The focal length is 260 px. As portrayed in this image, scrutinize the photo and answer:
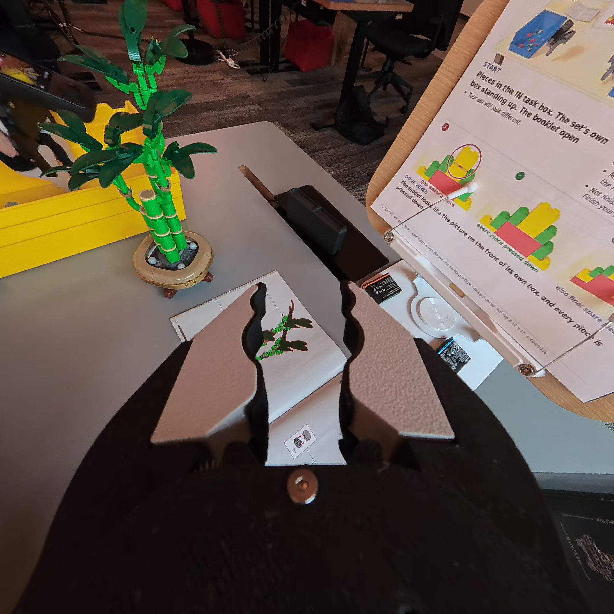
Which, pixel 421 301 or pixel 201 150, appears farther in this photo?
pixel 421 301

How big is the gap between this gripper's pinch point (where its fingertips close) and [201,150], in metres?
0.17

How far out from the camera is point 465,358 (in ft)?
1.25

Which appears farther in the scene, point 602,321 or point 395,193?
point 395,193

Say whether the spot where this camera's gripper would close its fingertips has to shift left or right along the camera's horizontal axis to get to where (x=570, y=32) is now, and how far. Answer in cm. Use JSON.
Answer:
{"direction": "right", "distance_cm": 19.3}

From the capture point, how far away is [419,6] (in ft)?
7.07

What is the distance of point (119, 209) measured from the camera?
37.7 centimetres

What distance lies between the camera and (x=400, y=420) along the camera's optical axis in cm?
6.6

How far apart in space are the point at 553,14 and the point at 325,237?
1.026 feet

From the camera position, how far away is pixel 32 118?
33.4 cm

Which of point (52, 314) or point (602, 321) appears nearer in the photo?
point (602, 321)

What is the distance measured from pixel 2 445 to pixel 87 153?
0.31 metres

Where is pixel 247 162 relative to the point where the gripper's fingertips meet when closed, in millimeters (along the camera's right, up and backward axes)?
(-133, 310, -424)

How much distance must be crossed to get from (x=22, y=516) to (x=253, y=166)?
0.62m

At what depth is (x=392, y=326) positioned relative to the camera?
0.10 meters

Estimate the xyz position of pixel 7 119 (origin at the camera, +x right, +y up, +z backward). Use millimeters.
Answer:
(-363, 227, -312)

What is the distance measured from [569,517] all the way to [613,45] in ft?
1.08

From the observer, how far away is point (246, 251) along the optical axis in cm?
44.5

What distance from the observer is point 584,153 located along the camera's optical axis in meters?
0.20

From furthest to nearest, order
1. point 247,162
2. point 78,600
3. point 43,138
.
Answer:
1. point 247,162
2. point 43,138
3. point 78,600

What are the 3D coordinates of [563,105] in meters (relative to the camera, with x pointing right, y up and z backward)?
(0.198, 0.155, -0.198)

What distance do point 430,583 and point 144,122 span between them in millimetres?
305

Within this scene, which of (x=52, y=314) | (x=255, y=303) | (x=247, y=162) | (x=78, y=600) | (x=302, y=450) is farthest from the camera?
(x=247, y=162)

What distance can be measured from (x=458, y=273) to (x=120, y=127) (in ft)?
1.23

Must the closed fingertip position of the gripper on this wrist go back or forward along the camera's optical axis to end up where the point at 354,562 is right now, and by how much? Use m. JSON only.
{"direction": "back", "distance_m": 0.112}

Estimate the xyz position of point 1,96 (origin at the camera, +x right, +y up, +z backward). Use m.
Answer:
(-0.357, 0.245, -0.300)

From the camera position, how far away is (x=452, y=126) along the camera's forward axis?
0.830ft
